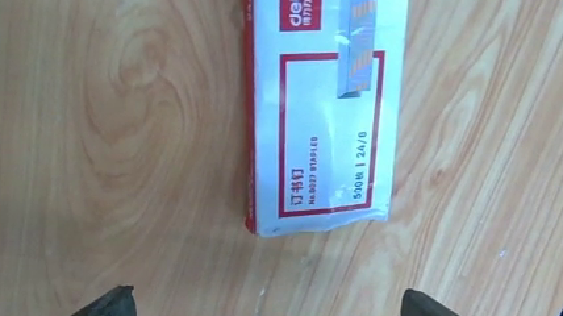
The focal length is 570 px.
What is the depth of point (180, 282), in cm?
16.7
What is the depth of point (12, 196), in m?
0.14
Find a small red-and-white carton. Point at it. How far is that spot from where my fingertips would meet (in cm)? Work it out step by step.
Where the fingertips would meet: at (266, 299), depth ≈ 14.9 cm
Small red-and-white carton: at (325, 11), depth ≈ 13.1 cm
Forward = object depth − fingertip depth = 13.1 − 14.9 = -1.8 cm
Right of the fingertips ≈ 1.4 cm
Down from the fingertips ≈ -6.9 cm
Total distance = √(forward² + right² + down²) = √((-1.8)² + 1.4² + (-6.9)²) = 7.3 cm
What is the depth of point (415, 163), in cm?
16.9
